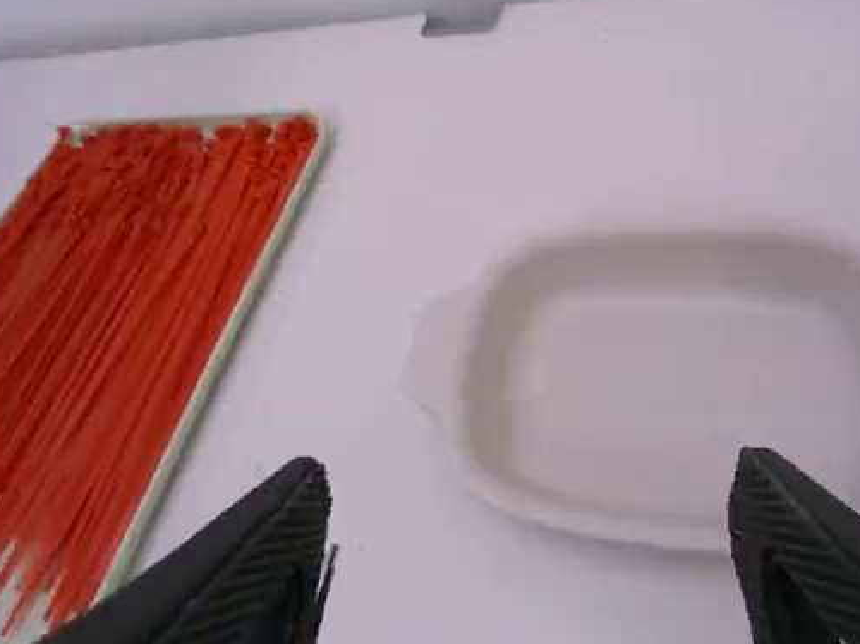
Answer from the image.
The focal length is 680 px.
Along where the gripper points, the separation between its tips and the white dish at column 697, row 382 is 18.6 cm.
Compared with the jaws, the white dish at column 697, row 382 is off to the right.
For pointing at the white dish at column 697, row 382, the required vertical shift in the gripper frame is down.
